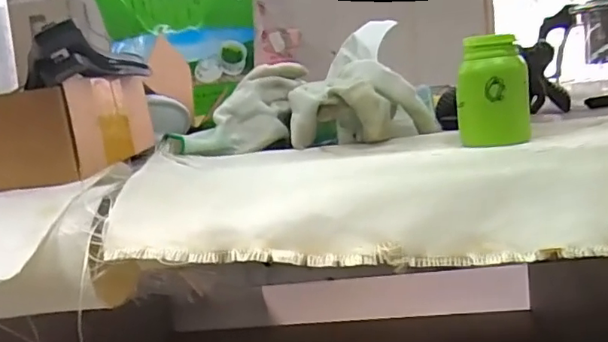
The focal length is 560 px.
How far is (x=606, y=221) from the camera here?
315mm

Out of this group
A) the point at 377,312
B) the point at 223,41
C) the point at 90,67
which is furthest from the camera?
the point at 377,312

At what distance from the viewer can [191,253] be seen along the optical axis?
34.7 cm

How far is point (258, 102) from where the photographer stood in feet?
1.774

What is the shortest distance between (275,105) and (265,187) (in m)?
0.192

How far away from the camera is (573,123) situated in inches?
17.22

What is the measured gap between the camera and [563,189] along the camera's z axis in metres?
0.329

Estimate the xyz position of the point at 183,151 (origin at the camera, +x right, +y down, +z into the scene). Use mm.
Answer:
(-104, -17, 483)

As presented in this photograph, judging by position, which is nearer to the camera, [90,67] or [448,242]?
[448,242]

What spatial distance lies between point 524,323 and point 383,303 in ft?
0.731

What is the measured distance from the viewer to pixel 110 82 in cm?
52.6

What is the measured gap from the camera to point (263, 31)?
2.334 meters

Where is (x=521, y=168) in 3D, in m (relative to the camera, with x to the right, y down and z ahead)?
(0.134, -0.002, 0.344)

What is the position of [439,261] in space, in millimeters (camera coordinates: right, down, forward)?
(80, 53, 331)

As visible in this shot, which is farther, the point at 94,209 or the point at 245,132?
the point at 245,132

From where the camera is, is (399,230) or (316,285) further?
(316,285)

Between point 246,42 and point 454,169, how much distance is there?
588mm

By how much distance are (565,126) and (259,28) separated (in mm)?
2013

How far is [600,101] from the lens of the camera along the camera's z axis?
0.590 metres

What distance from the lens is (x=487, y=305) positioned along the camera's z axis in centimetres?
91.1

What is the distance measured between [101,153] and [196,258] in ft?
0.633

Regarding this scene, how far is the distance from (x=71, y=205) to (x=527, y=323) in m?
0.735

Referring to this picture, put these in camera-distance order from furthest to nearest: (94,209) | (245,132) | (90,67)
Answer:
(245,132) > (90,67) > (94,209)
